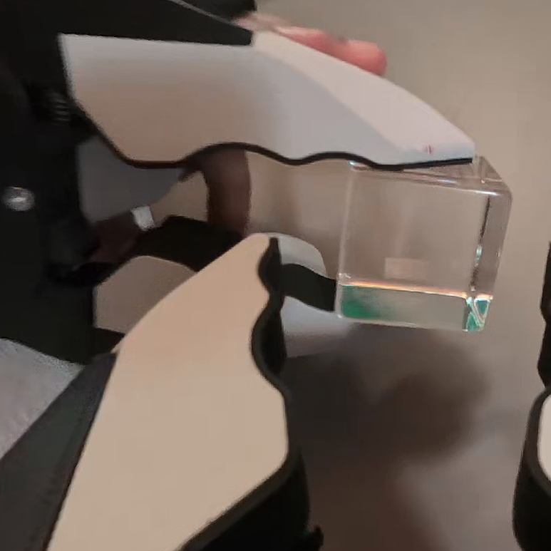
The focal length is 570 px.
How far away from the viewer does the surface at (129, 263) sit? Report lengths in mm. 159mm
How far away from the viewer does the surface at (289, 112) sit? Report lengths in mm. 131mm
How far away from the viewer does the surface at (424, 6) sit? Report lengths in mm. 302mm
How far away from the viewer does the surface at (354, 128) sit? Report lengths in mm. 129mm
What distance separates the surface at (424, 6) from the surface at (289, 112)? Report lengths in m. 0.22m
